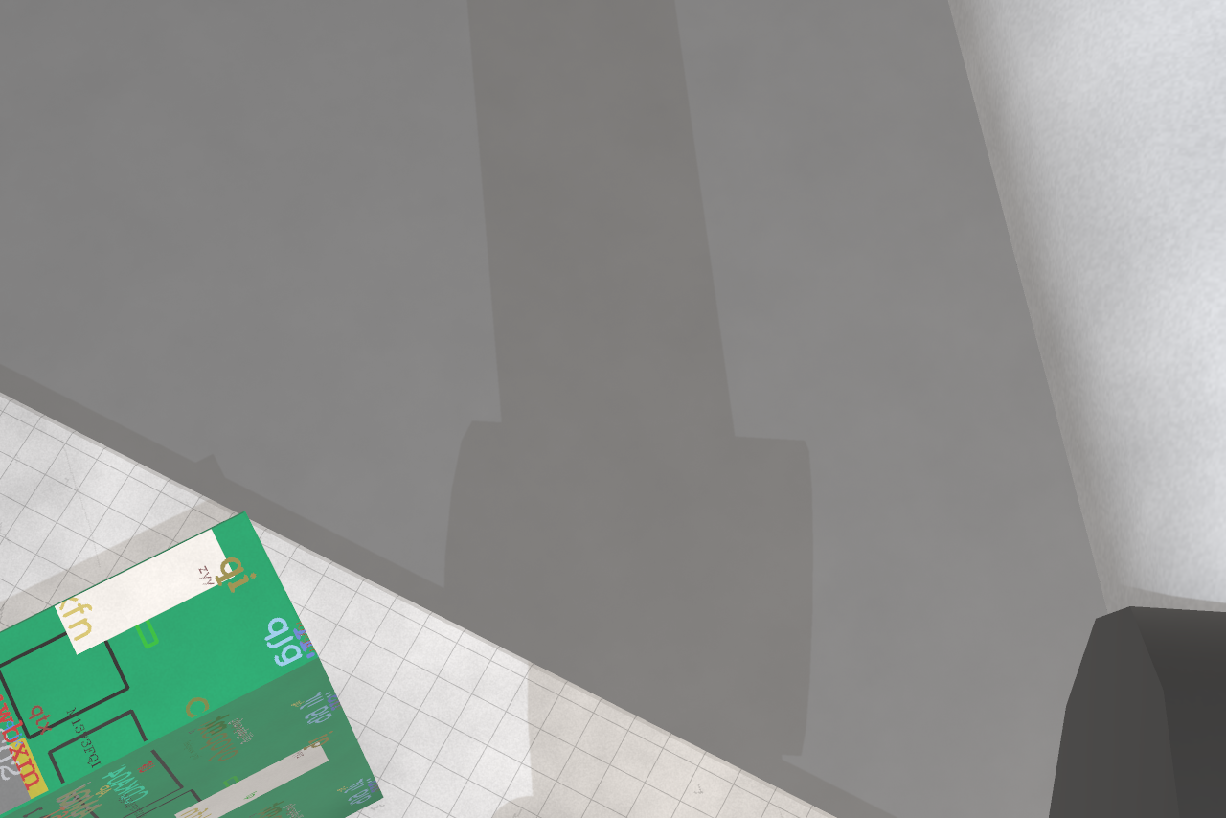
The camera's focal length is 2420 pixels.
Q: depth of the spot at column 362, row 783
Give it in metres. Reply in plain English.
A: Maybe 0.88m.
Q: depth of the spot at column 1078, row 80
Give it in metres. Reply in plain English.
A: Maybe 0.32m.
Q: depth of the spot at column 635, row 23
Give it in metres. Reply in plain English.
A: Maybe 1.75m.
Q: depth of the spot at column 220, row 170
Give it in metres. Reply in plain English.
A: Maybe 1.71m.
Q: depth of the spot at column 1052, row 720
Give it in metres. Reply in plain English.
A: Maybe 1.56m.
